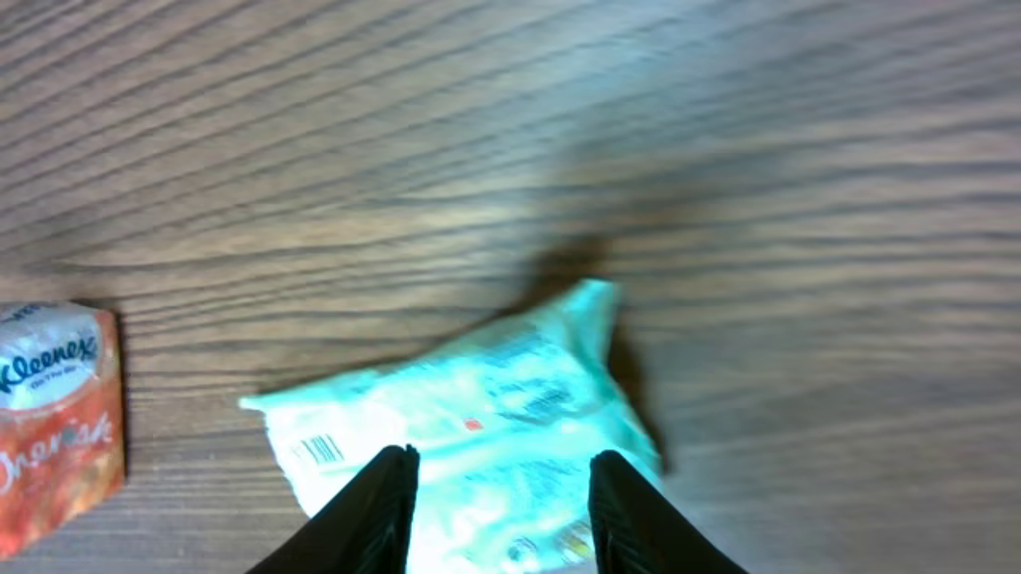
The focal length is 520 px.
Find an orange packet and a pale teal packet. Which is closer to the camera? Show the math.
Orange packet: at (61, 416), depth ~ 17.4 cm
Pale teal packet: at (508, 407), depth ~ 14.1 cm
Depths: 14.1 < 17.4
Answer: pale teal packet
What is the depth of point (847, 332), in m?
0.142
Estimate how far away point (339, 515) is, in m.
0.066
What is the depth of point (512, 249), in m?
0.156
